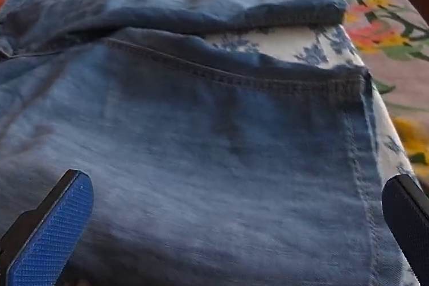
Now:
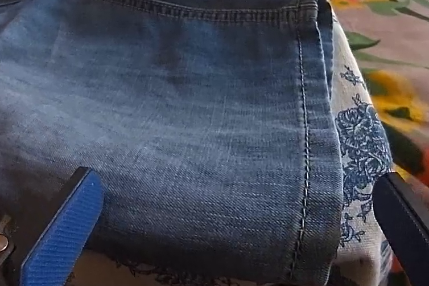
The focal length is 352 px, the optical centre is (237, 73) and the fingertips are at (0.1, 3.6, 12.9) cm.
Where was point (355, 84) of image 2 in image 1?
[397, 153]
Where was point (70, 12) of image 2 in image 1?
[120, 72]
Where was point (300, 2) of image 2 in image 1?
[348, 76]
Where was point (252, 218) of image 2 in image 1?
[336, 282]
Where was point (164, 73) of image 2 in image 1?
[226, 143]
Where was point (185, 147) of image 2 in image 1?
[269, 222]
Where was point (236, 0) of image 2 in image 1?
[288, 72]
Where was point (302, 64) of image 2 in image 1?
[352, 136]
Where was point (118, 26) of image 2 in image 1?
[171, 90]
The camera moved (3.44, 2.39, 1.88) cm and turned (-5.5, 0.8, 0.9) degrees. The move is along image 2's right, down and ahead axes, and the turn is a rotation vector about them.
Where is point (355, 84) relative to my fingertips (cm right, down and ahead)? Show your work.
In image 1: (397, 153)
Lens distortion: too large to triangulate
Depth by eye: about 19.1 cm
Right of the camera: about 6.7 cm
Down from the camera: about 0.7 cm
Offset = (right, down, depth) - fingertips = (6.7, 0.7, 19.1) - (0.1, 3.6, 12.9) = (6.6, -2.9, 6.2) cm
Between the fingers? no
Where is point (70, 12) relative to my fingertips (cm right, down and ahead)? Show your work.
In image 1: (120, 72)
Lens distortion: too large to triangulate
Depth by eye: about 26.6 cm
Right of the camera: about -13.8 cm
Down from the camera: about -5.0 cm
Offset = (right, down, depth) - fingertips = (-13.8, -5.0, 26.6) - (0.1, 3.6, 12.9) = (-13.9, -8.6, 13.7) cm
Between the fingers? no
